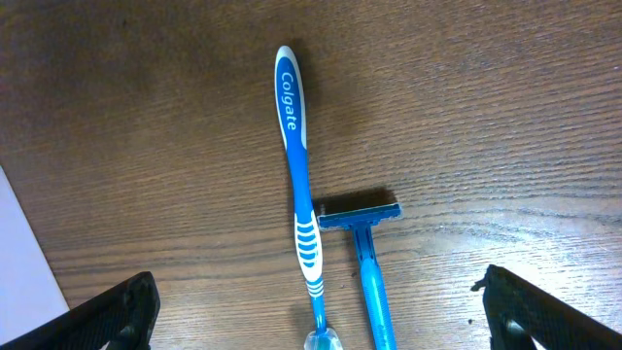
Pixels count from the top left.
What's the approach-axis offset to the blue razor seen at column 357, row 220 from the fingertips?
Close to 0.06 m.
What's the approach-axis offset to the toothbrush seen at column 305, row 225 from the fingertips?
Close to 0.06 m.
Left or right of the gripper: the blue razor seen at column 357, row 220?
The blue razor seen at column 357, row 220? right.
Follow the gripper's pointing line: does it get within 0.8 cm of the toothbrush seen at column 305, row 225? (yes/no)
No
